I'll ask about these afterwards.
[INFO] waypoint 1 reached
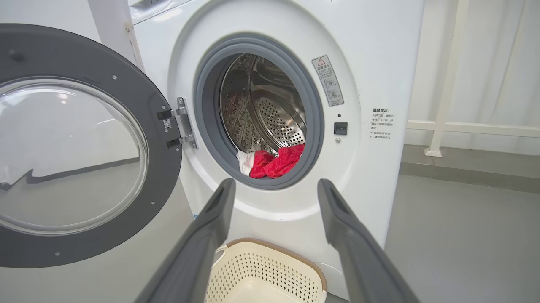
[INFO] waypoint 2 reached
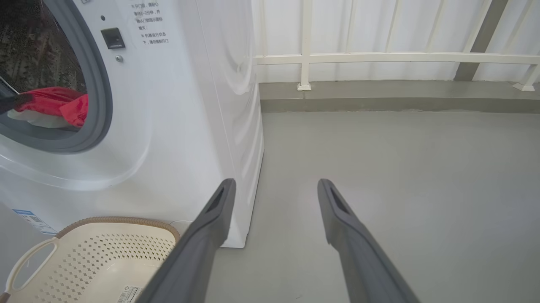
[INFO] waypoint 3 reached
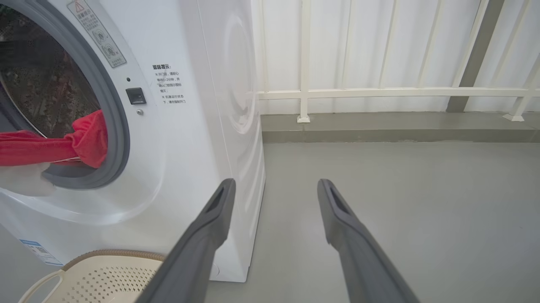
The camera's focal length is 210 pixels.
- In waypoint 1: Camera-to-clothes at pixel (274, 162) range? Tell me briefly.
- Roughly 55.1 cm from the viewpoint.
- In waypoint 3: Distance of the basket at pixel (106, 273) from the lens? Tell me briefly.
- About 48.4 cm from the camera.
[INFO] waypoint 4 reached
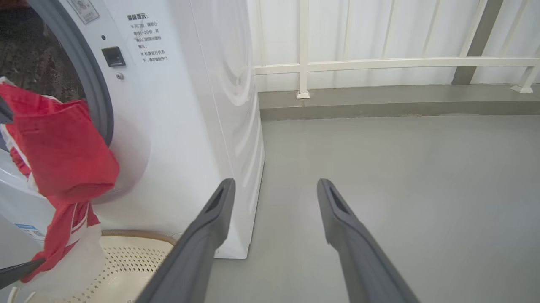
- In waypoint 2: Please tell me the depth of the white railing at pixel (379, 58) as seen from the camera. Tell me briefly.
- Close to 101.5 cm.
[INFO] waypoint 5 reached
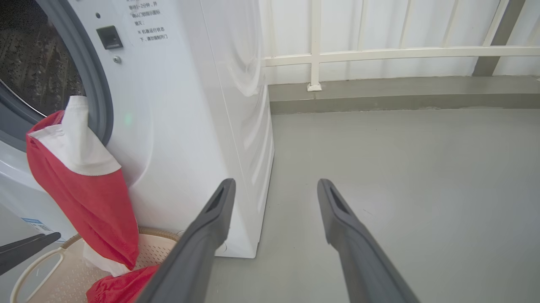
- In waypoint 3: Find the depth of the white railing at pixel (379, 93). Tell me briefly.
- I'd estimate 109.4 cm.
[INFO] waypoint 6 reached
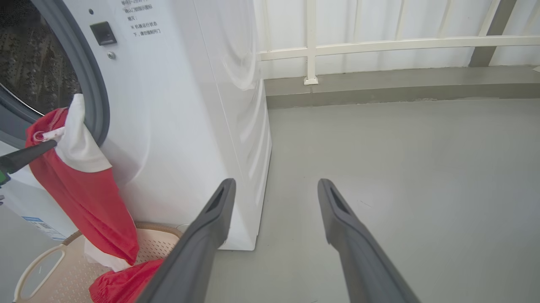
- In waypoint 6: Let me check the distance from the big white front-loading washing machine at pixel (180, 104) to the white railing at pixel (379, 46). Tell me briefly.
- It comes to 108.8 cm.
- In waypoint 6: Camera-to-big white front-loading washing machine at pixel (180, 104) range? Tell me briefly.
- That's 26.3 cm.
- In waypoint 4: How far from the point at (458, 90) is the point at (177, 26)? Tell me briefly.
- That's roughly 144.5 cm.
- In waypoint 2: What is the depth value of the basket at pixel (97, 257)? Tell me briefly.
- The basket at pixel (97, 257) sits about 48.9 cm away.
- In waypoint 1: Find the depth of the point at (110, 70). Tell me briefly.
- Maybe 41.1 cm.
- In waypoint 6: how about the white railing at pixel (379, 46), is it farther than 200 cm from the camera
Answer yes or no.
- no
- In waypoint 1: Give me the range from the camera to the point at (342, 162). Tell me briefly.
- I'd say 38.2 cm.
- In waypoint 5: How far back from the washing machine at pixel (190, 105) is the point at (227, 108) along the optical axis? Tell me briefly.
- Close to 6.7 cm.
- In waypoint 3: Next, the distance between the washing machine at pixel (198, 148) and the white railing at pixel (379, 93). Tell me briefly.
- They're about 112.5 cm apart.
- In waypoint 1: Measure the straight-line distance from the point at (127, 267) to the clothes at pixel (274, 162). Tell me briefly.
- About 66.4 cm apart.
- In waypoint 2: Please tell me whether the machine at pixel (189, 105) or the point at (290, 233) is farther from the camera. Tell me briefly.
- That would be the point at (290, 233).
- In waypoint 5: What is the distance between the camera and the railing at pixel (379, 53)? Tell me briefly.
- 97.7 cm.
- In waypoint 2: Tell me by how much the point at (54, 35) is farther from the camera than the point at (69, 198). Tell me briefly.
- Around 11.5 cm, I think.
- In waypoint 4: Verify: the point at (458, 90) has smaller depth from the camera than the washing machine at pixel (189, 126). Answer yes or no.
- no
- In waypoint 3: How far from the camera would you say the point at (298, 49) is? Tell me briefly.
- Around 108.3 cm.
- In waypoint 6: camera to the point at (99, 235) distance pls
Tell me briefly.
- 37.4 cm from the camera.
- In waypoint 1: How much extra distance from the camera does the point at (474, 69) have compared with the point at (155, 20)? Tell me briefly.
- The gap is 45.6 cm.
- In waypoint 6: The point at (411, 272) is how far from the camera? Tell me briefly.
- It's about 42.5 cm away.
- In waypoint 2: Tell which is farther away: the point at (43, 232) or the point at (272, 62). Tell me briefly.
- It would be the point at (272, 62).
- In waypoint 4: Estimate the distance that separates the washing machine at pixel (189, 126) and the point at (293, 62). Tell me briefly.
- Roughly 100.5 cm.
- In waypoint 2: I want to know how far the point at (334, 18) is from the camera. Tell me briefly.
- Around 99.6 cm.
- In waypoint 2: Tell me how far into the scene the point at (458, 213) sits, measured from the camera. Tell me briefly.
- Its depth is about 55.8 cm.
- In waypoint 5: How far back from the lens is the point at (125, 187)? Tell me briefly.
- The depth is 34.5 cm.
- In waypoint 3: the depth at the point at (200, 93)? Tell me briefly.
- Approximately 26.0 cm.
